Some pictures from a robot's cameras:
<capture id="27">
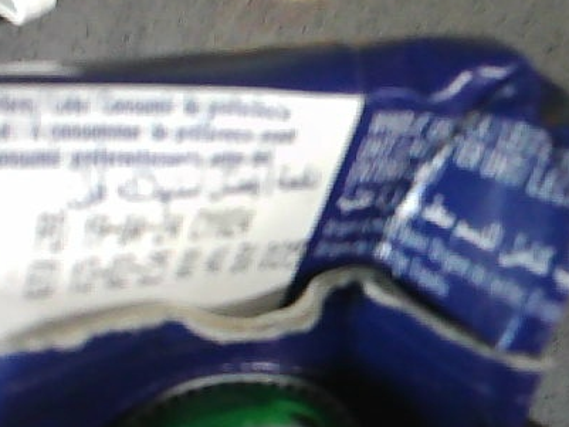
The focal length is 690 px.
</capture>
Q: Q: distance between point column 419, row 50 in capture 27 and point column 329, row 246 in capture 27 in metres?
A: 0.022
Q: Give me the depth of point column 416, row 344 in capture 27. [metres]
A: 0.076
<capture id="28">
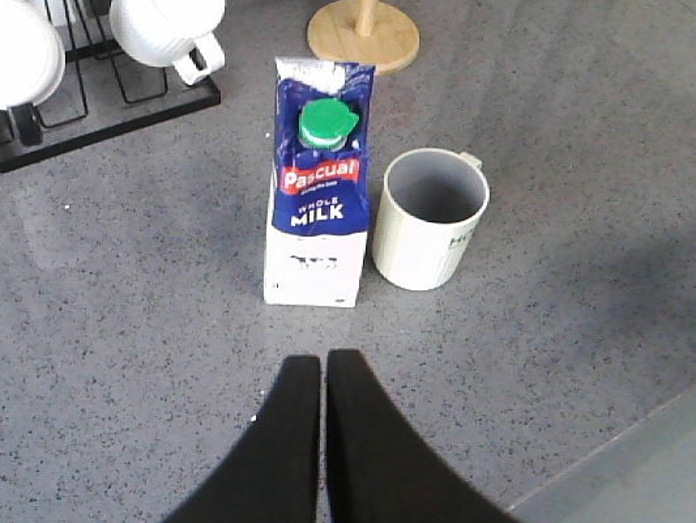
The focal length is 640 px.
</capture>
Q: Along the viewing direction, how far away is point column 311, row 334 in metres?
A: 0.523
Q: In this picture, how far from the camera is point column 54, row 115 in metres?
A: 0.619
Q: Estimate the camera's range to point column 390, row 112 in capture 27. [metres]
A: 0.069
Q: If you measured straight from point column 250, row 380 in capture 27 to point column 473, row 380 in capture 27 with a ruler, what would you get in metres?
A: 0.023
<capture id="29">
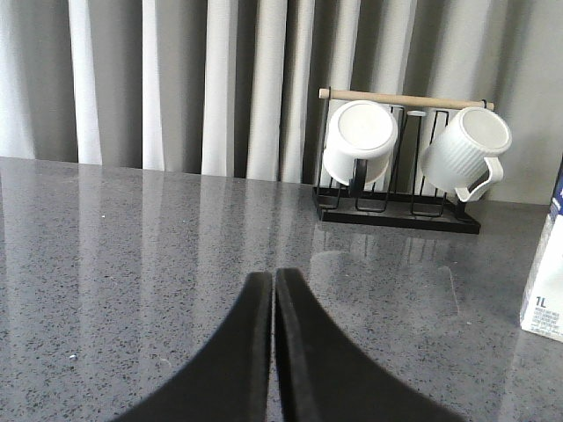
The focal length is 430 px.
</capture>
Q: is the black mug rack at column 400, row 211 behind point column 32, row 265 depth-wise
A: Yep
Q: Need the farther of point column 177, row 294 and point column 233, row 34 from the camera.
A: point column 233, row 34
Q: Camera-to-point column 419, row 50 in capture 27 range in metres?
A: 0.072
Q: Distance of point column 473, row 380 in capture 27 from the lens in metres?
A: 0.073
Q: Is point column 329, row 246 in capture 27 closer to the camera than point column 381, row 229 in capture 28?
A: Yep
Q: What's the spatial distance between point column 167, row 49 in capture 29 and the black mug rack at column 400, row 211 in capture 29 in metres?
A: 0.464
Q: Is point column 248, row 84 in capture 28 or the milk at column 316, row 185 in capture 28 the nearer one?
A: milk at column 316, row 185 in capture 28
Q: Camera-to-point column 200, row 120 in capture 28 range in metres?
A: 0.649
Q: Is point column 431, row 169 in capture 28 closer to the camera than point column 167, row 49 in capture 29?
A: Yep
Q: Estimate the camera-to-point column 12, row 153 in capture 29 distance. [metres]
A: 0.790
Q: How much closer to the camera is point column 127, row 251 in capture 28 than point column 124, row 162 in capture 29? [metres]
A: 0.260
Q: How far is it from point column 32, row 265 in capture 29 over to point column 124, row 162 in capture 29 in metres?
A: 0.419
